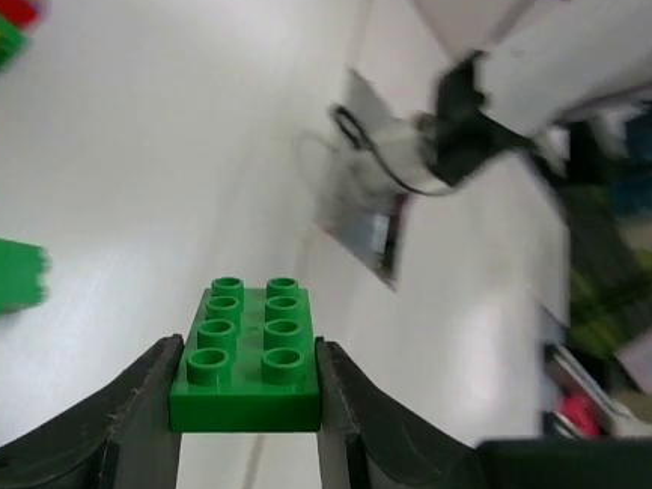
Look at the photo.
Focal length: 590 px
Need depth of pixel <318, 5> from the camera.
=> approx. 62.2 centimetres
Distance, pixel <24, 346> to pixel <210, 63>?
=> approx. 26.9 centimetres
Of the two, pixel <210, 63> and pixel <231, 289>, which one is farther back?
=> pixel <210, 63>
